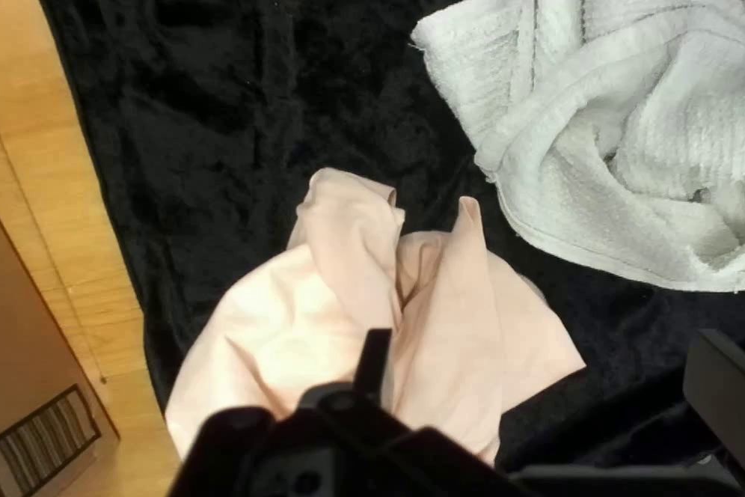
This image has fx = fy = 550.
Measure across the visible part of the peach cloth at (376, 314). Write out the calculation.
Physical size ≈ 17.4 cm
Opposite edges: (214, 311), (558, 319)
Size in the image = √((558 - 214)² + (319 - 311)²) = 344 px
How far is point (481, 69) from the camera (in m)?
0.274
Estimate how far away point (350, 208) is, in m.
0.251
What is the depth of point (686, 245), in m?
0.253
